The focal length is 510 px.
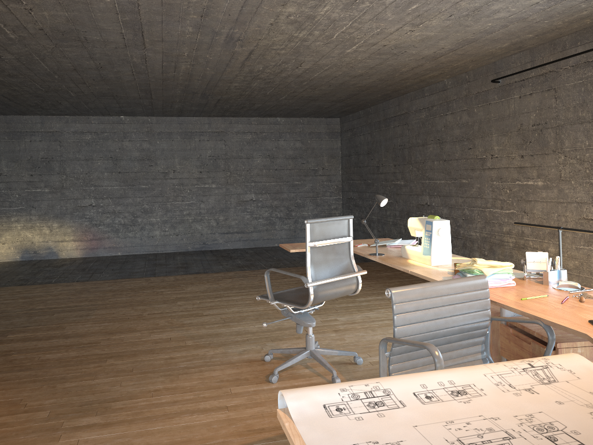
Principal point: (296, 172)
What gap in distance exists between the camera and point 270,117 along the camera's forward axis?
10263 mm

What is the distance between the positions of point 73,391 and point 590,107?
4.54 meters

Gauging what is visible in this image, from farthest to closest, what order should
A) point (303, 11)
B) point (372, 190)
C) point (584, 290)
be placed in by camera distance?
point (372, 190) → point (303, 11) → point (584, 290)

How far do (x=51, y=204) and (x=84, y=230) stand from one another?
0.75m

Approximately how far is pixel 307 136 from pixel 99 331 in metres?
6.77

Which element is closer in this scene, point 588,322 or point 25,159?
point 588,322

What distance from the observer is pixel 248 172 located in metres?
10.2

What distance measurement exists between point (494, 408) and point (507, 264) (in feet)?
4.54

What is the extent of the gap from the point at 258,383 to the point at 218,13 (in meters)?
2.61

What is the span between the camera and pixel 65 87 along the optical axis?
6.59 metres

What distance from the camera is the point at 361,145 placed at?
9542mm

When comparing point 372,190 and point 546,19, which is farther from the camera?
point 372,190

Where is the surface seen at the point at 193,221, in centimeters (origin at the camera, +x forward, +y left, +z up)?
(990, 200, -93)

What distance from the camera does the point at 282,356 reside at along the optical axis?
143 inches

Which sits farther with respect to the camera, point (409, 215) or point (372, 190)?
point (372, 190)

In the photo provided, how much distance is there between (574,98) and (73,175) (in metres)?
8.17

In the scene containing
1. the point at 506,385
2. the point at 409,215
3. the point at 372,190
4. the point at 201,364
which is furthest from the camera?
the point at 372,190

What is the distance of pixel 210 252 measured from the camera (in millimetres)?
9570

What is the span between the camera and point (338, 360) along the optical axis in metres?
3.54

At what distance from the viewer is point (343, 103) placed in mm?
8588

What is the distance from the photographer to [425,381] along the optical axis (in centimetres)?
127

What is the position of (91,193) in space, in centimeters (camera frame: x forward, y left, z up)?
(945, 379, -39)

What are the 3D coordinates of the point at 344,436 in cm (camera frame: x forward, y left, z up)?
(104, -10, -54)
